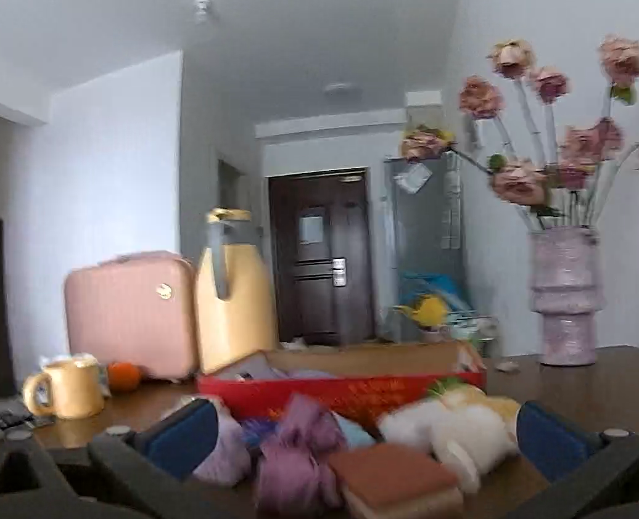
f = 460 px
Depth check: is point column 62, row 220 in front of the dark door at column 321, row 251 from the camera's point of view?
yes
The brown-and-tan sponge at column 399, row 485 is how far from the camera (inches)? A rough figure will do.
11
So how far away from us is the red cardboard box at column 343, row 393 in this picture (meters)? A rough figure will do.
0.47
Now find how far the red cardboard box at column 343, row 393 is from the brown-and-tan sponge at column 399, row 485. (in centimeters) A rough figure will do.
20
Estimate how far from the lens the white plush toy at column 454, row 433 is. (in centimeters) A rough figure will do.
34
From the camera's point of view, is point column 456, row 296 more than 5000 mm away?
no
